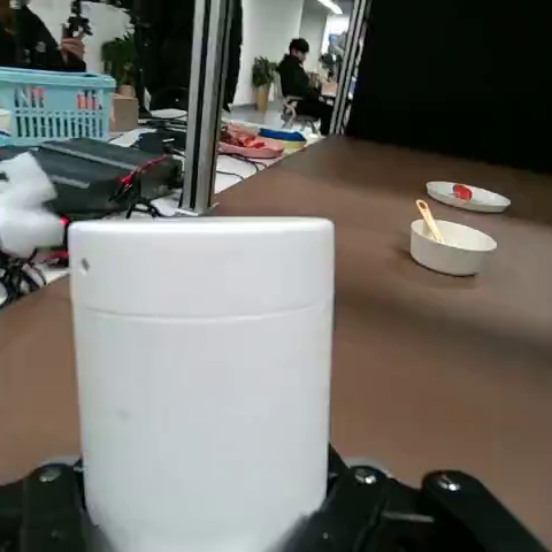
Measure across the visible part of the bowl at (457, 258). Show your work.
True span ≈ 10.2 cm
Edges: (411, 238), (485, 257)
Span in pixels = √((485 − 411)² + (257 − 238)²) = 76 px
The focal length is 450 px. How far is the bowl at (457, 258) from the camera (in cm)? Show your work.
Distance from the camera = focal length × true span ÷ span in pixels = 450 × 10.2 ÷ 76 = 60.4 cm
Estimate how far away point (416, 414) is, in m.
0.362
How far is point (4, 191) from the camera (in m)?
0.548
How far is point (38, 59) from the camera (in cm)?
142.9
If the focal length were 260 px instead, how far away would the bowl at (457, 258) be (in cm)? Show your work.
Distance from the camera = focal length × true span ÷ span in pixels = 260 × 10.2 ÷ 76 = 34.9 cm
